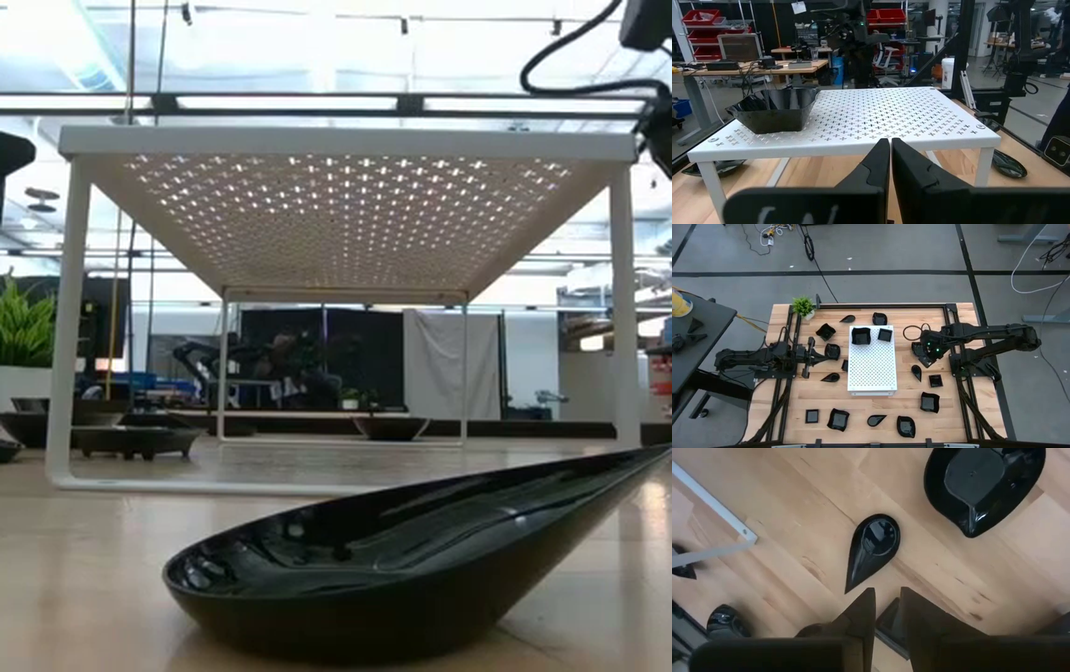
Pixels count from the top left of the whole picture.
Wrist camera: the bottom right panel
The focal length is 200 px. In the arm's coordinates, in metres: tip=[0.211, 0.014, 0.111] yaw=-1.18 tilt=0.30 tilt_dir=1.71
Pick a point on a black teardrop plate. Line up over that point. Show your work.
Black teardrop plate: at (872, 547)
Going straight down, the gripper lands at: (912, 547)
Offset right in the image ≈ -0.042 m
Offset up in the image ≈ 0.000 m
Image right, in the arm's axes = (cos(yaw), sin(yaw)) = (cos(-1.18), sin(-1.18)) = (0.381, -0.925)
Image up, in the arm's axes = (-sin(yaw), cos(yaw)) = (0.925, 0.381)
Move = offset right · image right + offset up · image up = -0.042 · (0.381, -0.925) + 0.000 · (0.925, 0.381) = (-0.016, 0.039) m
Goal = tip + move = (0.211, 0.014) + (-0.016, 0.039) = (0.195, 0.053) m
Length of the move = √((-0.016)² + 0.039²) = 0.042 m
Lined up already (within 0.02 m)? 0.042 ≥ 0.02, so no
